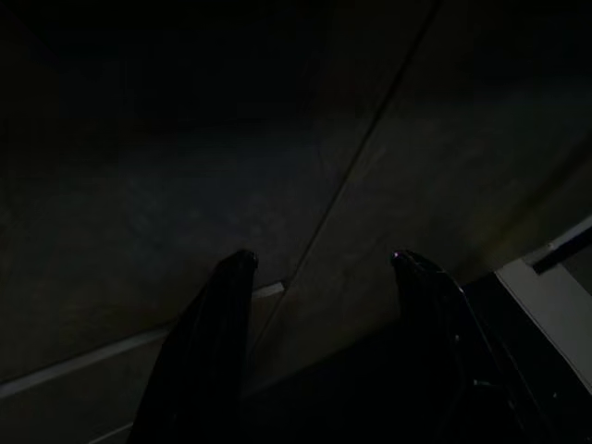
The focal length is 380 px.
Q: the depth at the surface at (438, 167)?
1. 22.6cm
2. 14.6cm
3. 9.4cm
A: 1
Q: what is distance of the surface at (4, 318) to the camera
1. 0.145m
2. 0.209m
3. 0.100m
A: 1
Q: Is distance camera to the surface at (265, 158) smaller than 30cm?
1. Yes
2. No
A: 1
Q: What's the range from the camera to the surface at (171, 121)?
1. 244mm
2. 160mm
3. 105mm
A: 3
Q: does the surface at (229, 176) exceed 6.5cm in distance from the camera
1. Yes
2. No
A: 1
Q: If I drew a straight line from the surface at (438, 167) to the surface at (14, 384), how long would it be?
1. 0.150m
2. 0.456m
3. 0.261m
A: 3
